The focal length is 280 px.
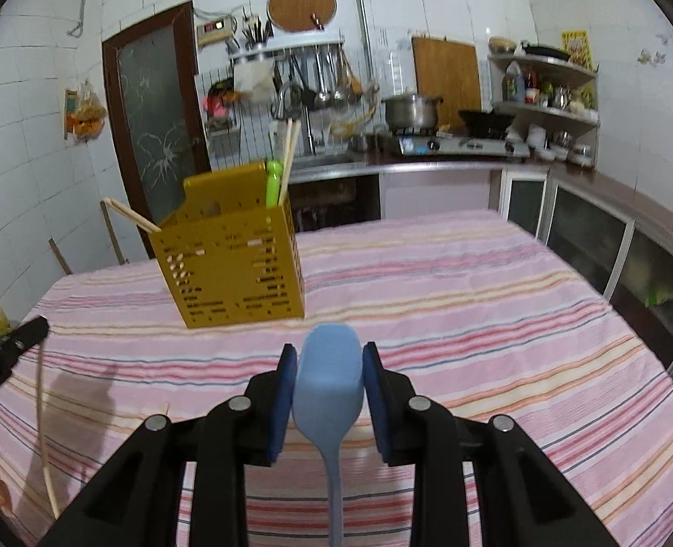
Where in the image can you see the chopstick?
(41, 430)

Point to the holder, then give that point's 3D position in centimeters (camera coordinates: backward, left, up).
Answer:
(235, 269), at (-27.9, 10.4, 0.4)

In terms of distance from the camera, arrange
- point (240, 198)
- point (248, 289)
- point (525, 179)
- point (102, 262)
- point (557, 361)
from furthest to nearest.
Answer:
point (102, 262) → point (525, 179) → point (240, 198) → point (248, 289) → point (557, 361)

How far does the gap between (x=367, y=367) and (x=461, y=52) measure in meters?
1.887

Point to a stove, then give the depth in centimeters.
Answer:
[460, 145], 103.6 centimeters

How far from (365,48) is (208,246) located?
1510 mm

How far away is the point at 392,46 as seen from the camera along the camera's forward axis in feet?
3.851

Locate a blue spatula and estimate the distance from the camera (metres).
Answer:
(329, 379), 0.103 metres

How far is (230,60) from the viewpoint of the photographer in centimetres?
109.0

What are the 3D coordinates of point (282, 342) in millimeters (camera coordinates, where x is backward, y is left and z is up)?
(-276, 54, -69)

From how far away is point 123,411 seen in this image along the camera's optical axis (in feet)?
0.655

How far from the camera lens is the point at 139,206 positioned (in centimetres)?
146.9

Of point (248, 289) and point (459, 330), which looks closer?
point (459, 330)

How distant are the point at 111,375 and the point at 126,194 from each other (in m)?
1.715

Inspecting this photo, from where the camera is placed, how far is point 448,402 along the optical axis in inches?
7.69

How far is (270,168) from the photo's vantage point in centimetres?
29.7

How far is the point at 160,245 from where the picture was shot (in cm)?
25.5

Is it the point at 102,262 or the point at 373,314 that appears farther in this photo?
the point at 102,262

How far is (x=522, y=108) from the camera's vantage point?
1.292 meters

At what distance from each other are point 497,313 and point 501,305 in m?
0.016

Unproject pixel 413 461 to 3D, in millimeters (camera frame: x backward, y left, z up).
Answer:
(-62, -21, -50)
